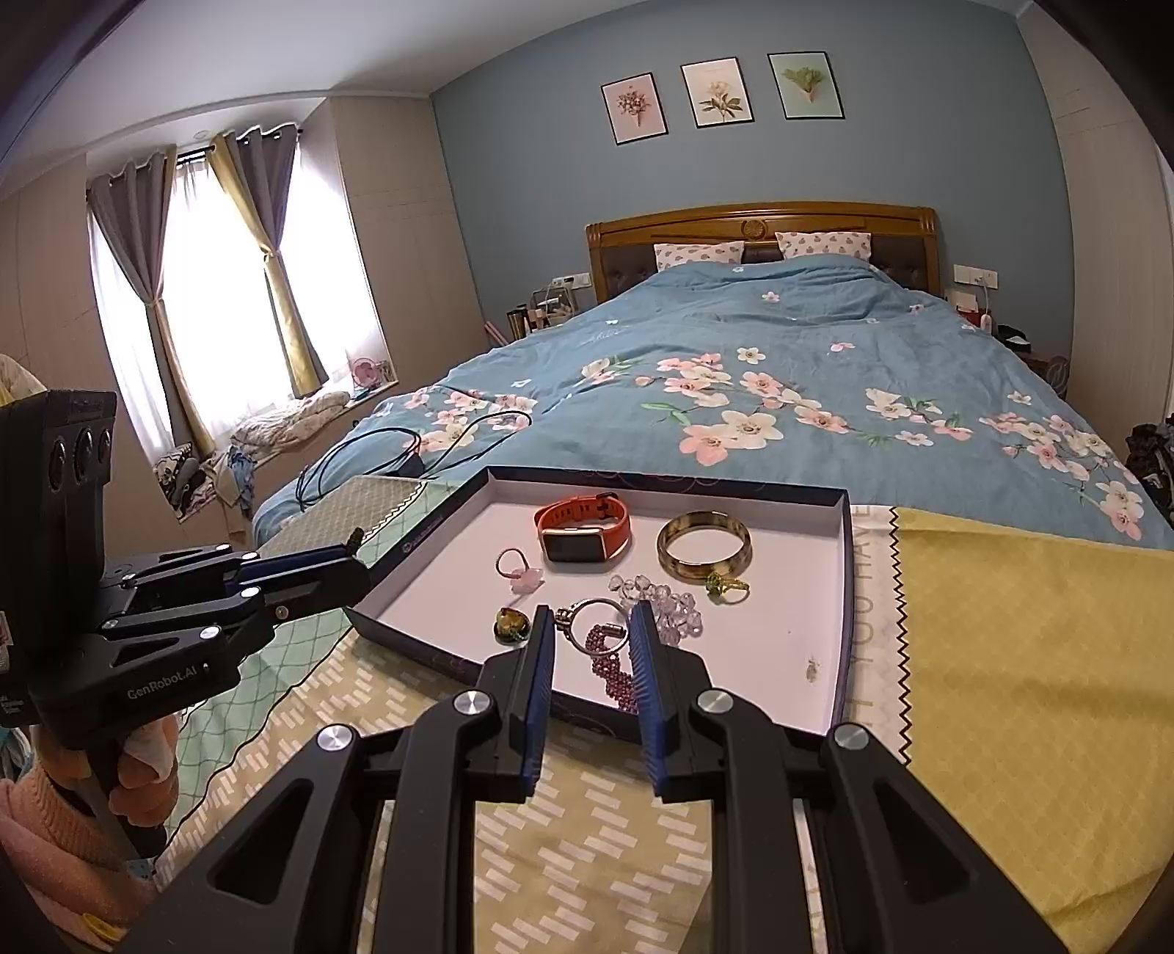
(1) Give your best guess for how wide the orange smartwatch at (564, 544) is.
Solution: 6.2 cm
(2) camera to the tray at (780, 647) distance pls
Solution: 21.4 cm
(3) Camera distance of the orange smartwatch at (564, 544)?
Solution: 30.2 cm
